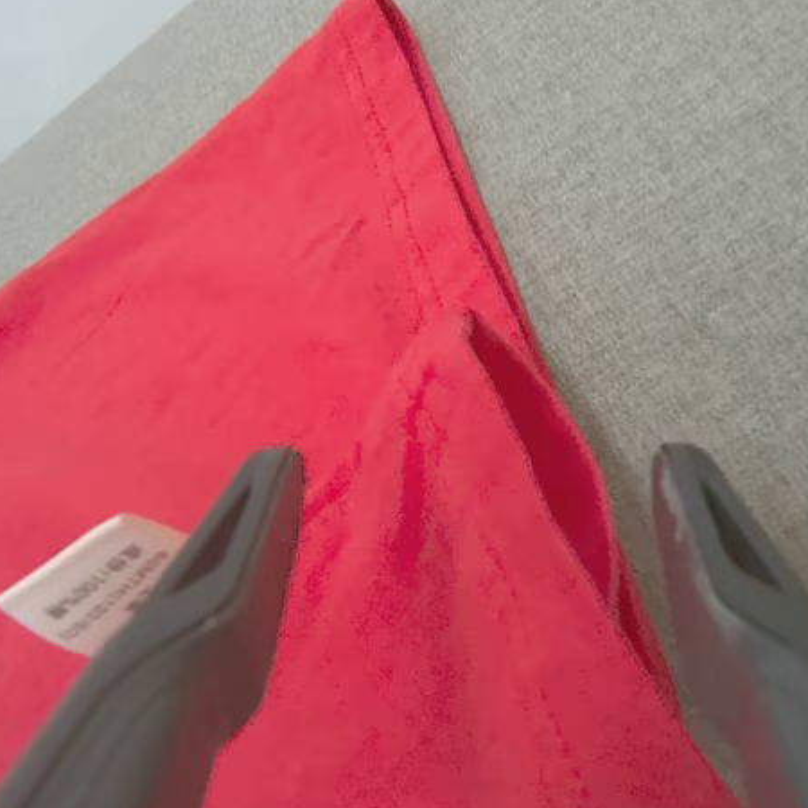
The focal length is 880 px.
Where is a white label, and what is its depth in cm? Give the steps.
Location: (92, 579)
Edges: (36, 636), (150, 521)
Span in the image = √((150 - 36)² + (636 - 521)²) = 162 px
True span ≈ 2.4 cm
Depth = focal length × true span / span in the image = 880 × 2.4 / 162 = 13.0 cm
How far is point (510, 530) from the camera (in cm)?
13.3
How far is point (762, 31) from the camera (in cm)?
16.7
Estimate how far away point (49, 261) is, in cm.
26.6
